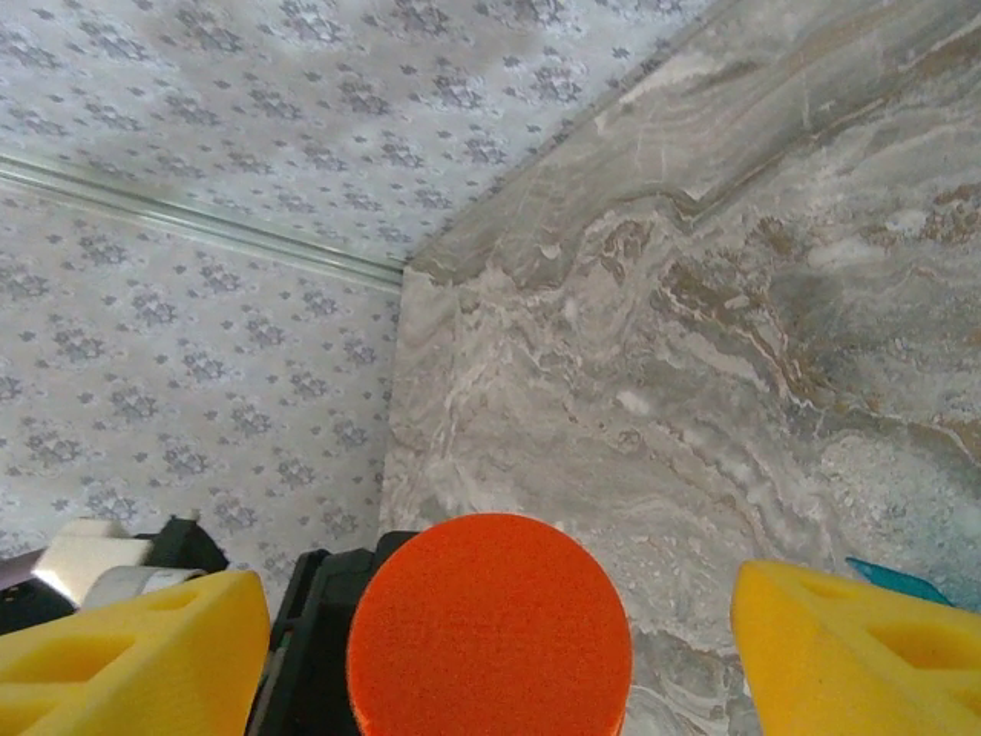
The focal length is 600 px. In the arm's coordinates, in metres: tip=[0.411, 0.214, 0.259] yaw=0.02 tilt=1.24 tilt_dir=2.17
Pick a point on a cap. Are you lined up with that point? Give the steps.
Cap: at (488, 621)
Spot straight below the gripper: (589, 600)
Error right in the image ≈ -0.011 m
Error up in the image ≈ -0.003 m
Image right, in the arm's axes = (cos(yaw), sin(yaw)) = (cos(0.02), sin(0.02)) = (1.000, 0.020)
Image up, in the arm's axes = (-sin(yaw), cos(yaw)) = (-0.020, 1.000)
Move = error right · image right + error up · image up = -0.011 · (1.000, 0.020) + (-0.003) · (-0.020, 1.000) = (-0.011, -0.003) m
Target = tip + move = (0.411, 0.214) + (-0.011, -0.003) = (0.400, 0.211) m
Length of the move = √((-0.011)² + (-0.003)²) = 0.011 m
Lined up (within 0.02 m)? 0.011 < 0.02, so yes
